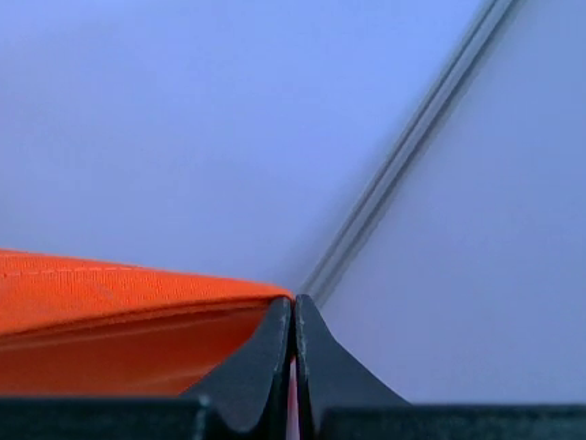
Operator: Looking at this photo, what's the depth of the spot at pixel 548,378, in mm? Use a full sentence.
Robot: From the viewpoint of this photo, the spot at pixel 548,378 is 452 mm away.
Operator: What's the distance from my viewpoint to the spot at pixel 192,11, in mm? Use a full sentence.
Robot: The z-distance from the camera to the spot at pixel 192,11 is 577 mm.
Operator: Distance of the spot at pixel 17,120 from the lens, in mm? Use a full sentence.
Robot: The distance from the camera to the spot at pixel 17,120 is 604 mm.
Operator: Which one is farther, camera-wise: the spot at pixel 101,205 or the spot at pixel 473,342? Use a full sentence.
Robot: Measured from the camera, the farther of the spot at pixel 101,205 and the spot at pixel 473,342 is the spot at pixel 101,205.
Operator: Taking depth into account, what's the distance between the spot at pixel 192,11 and the spot at pixel 548,378, in mm? Use a full sentence.
Robot: The direct distance between the spot at pixel 192,11 and the spot at pixel 548,378 works out to 503 mm.
Operator: hey which is further back, the spot at pixel 514,168 or the spot at pixel 393,41
Use a full sentence.
Robot: Looking at the spot at pixel 514,168 and the spot at pixel 393,41, the one further back is the spot at pixel 393,41.
